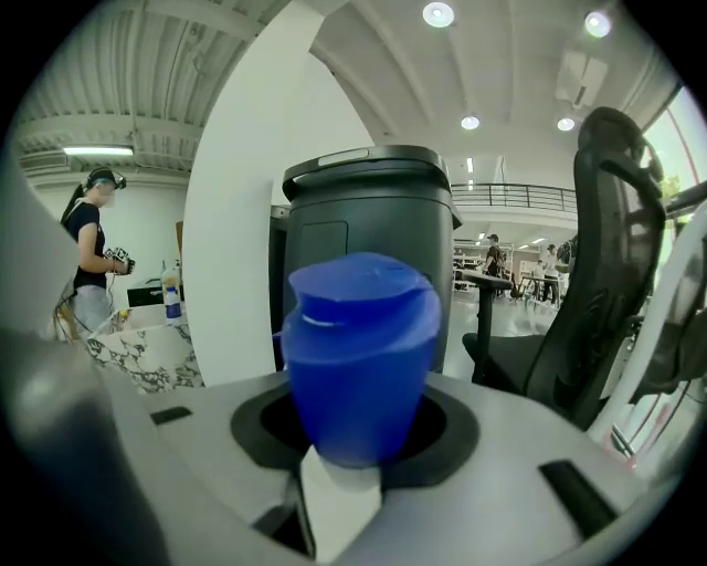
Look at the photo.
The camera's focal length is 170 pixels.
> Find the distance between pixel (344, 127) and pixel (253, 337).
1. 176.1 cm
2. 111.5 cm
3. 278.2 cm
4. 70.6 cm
3. 278.2 cm
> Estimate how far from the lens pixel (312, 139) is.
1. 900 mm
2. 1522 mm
2. 1522 mm
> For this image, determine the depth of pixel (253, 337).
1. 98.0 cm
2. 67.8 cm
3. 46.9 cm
3. 46.9 cm
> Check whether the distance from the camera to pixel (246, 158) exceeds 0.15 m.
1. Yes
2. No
1. Yes
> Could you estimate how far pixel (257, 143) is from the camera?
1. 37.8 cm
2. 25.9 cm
1. 37.8 cm
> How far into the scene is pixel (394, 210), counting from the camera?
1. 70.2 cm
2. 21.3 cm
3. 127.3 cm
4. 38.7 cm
4. 38.7 cm
